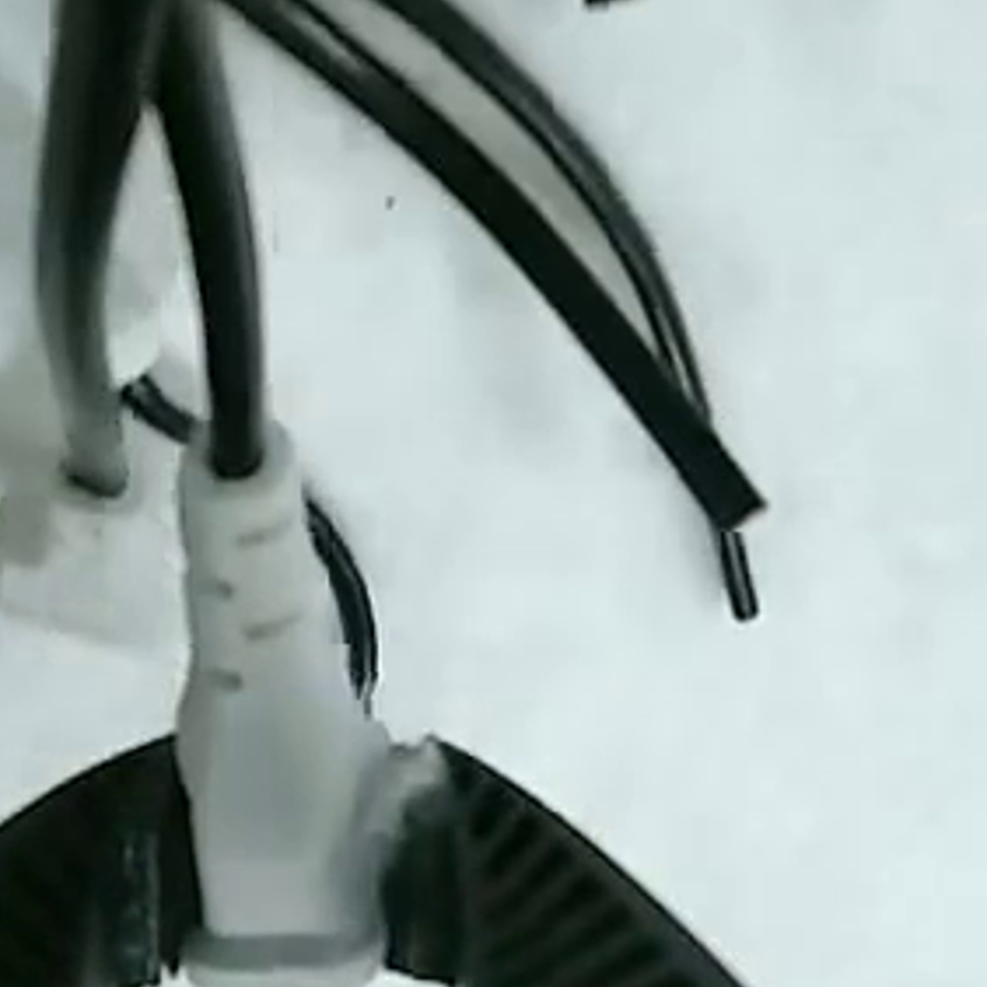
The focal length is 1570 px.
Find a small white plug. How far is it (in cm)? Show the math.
Position in the image: (295, 778)
Edge pixels: (176, 743), (390, 743)
Size in pixels = 390 - 176 = 214 px
True size ≈ 1.7 cm
Distance = focal length · true size / size in pixels = 1570 · 1.7 / 214 = 12.5 cm
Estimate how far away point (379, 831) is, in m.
0.127
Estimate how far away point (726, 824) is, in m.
0.202
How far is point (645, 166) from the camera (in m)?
0.152
